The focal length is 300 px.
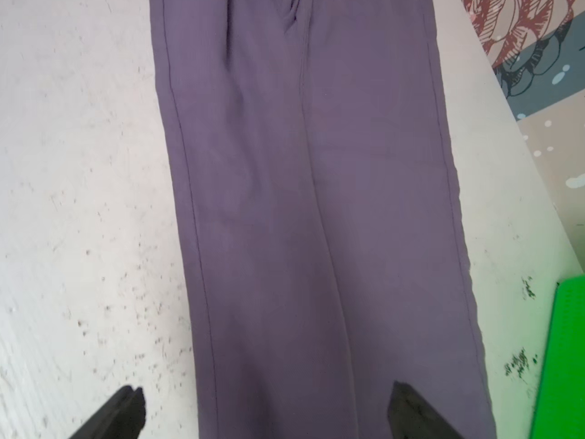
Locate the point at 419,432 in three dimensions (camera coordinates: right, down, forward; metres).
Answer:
(0.032, 0.051, 0.080)

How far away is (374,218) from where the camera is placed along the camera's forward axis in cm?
31.5

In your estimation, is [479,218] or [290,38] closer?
[290,38]

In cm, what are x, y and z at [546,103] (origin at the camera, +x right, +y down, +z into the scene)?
(37.3, -16.0, 48.9)

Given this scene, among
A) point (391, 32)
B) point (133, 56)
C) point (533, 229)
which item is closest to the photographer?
point (133, 56)

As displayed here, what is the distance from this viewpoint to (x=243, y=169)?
0.25 meters

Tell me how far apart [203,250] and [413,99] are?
306 mm

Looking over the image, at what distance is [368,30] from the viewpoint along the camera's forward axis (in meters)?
0.37

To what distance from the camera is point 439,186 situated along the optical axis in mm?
374

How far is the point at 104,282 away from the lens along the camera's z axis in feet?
0.64

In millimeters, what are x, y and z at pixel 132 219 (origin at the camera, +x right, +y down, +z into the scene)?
(-115, 0, 210)

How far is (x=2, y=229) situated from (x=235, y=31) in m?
0.22

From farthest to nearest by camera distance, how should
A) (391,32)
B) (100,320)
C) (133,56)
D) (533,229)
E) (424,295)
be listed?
(533,229), (391,32), (424,295), (133,56), (100,320)

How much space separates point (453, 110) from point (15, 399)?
50.6cm

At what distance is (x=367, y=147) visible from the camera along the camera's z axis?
0.33 metres

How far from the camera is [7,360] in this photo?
162mm

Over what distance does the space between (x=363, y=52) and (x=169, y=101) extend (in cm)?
23.4

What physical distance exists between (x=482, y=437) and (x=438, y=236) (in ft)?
0.65

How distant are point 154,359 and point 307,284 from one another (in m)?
0.13

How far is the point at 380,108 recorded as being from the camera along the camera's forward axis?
13.90 inches

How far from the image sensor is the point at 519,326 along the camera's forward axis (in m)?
0.39

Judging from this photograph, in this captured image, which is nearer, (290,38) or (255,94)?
(255,94)
